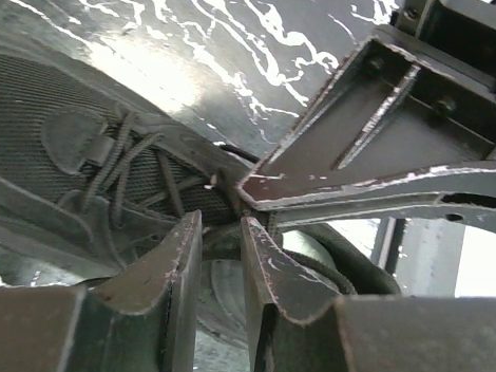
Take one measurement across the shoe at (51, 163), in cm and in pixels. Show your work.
True size ~ 9.9 cm
Endpoints: (11, 249), (95, 70)
Apparent size = sqrt((95 - 11)**2 + (249 - 70)**2) = 198 px
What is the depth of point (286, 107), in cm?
34.8
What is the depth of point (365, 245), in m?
0.395
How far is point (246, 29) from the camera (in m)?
0.330
